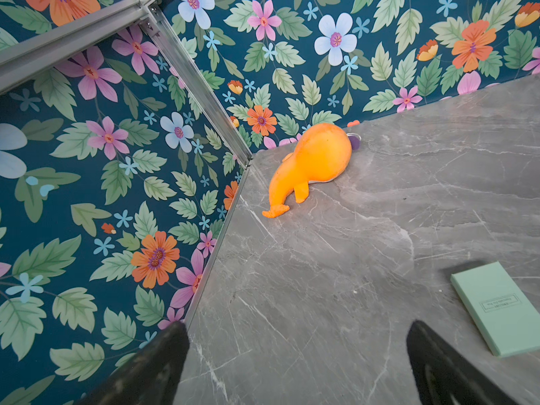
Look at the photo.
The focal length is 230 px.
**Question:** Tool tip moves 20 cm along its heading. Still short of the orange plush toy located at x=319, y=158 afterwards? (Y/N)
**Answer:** Y.

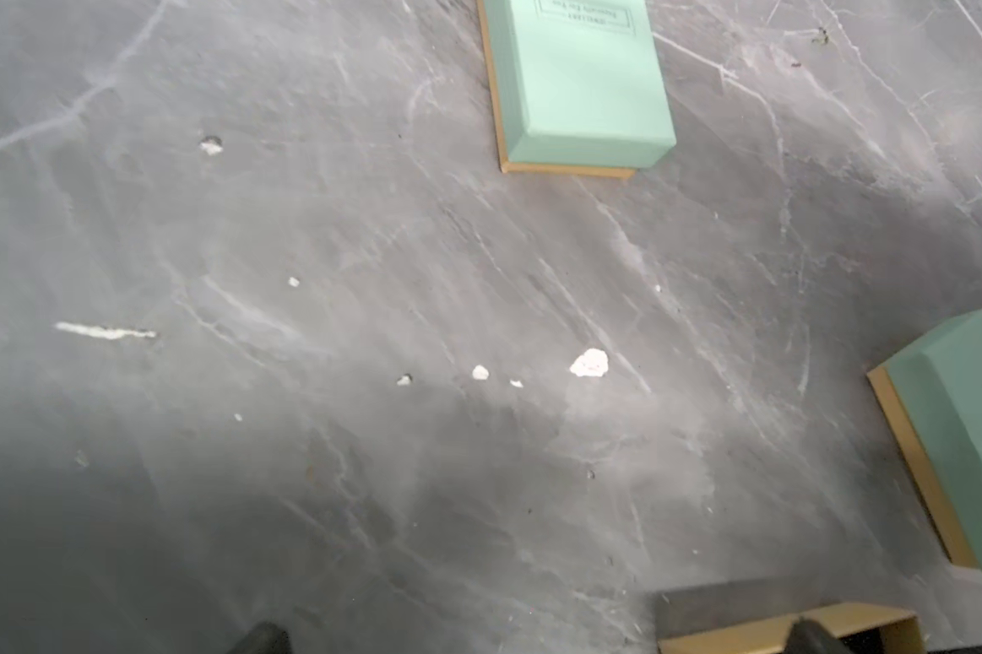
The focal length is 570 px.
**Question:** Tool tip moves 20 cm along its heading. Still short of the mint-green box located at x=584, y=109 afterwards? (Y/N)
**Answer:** N.

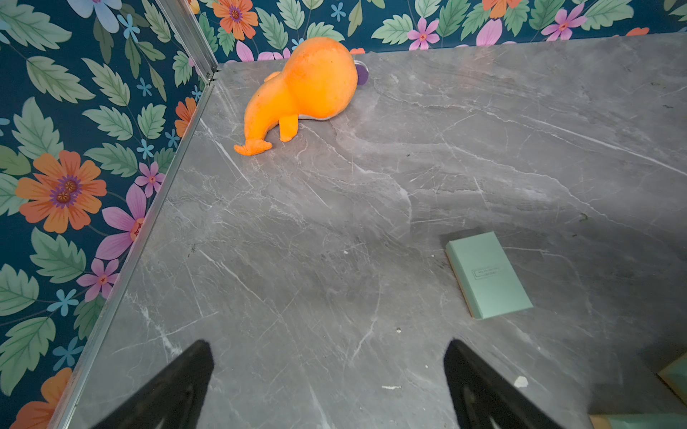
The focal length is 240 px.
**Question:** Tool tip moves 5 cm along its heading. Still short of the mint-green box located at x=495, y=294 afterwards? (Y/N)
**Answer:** Y.

